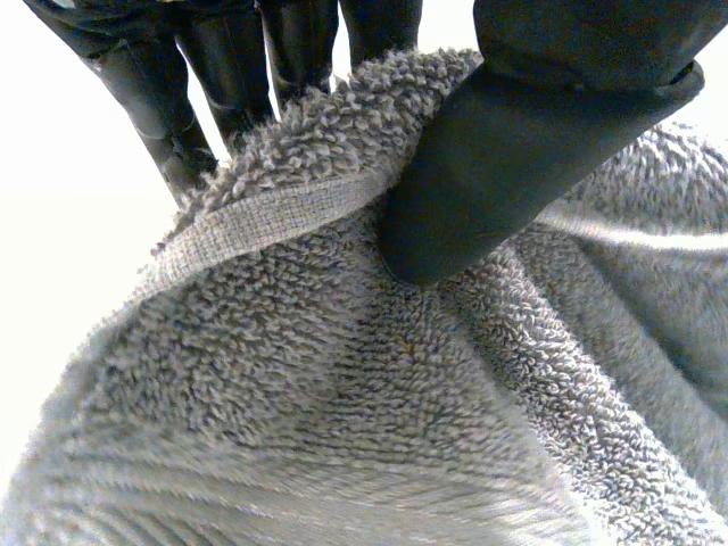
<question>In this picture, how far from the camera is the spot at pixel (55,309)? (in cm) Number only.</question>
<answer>56.8</answer>
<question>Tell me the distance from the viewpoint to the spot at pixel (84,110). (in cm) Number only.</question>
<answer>56.2</answer>
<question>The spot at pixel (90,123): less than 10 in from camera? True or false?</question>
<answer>False.</answer>
